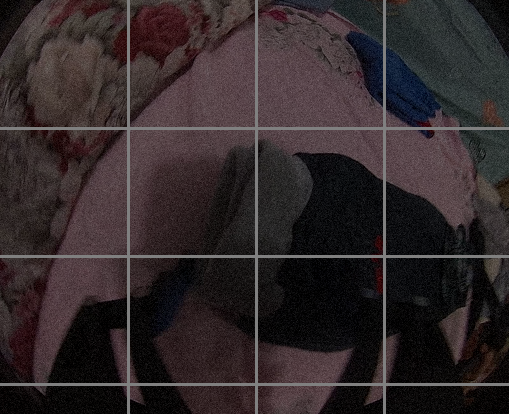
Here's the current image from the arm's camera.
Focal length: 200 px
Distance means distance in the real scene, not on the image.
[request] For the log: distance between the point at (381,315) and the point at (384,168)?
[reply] Approx. 0.210 m
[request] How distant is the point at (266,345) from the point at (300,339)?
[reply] Approx. 0.033 m
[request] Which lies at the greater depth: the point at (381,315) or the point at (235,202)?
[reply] The point at (235,202)
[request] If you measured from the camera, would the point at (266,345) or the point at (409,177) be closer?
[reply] The point at (266,345)
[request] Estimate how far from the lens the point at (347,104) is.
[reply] Approx. 0.215 m
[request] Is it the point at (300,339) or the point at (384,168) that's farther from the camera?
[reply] The point at (384,168)
